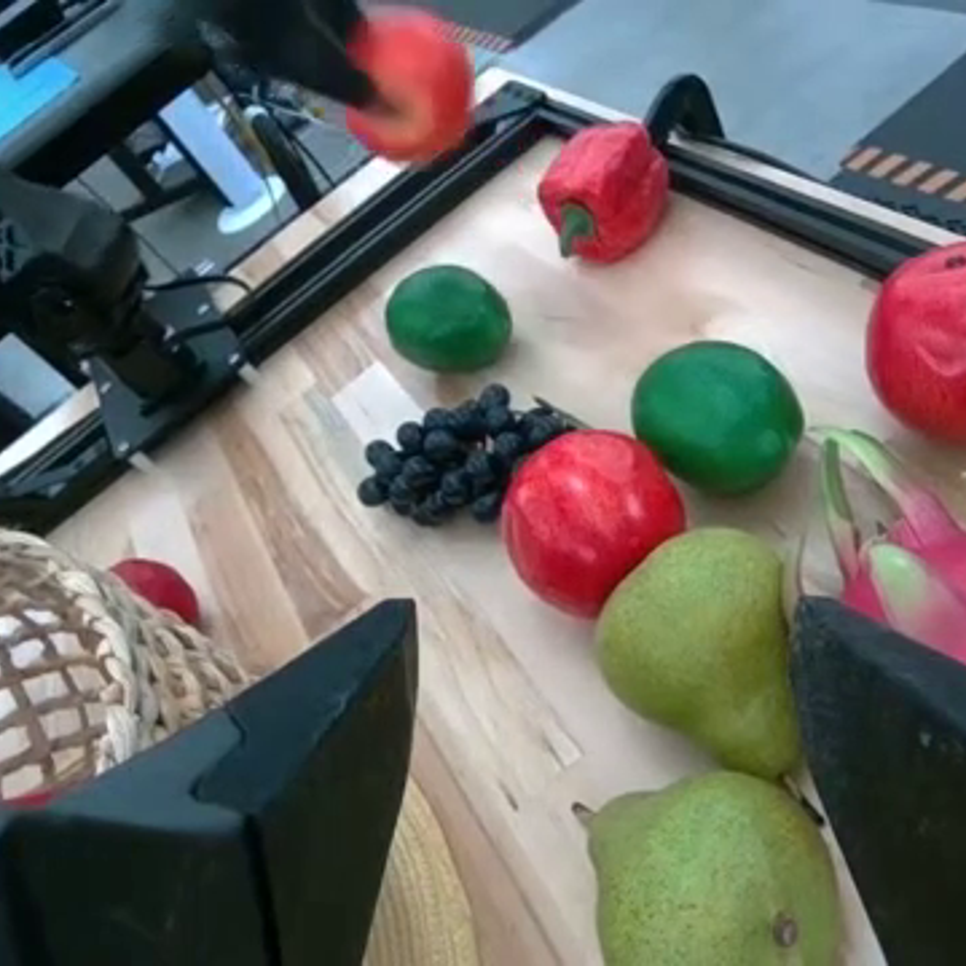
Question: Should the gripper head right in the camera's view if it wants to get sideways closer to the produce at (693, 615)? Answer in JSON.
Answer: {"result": "yes"}

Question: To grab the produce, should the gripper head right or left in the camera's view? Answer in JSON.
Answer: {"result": "right"}

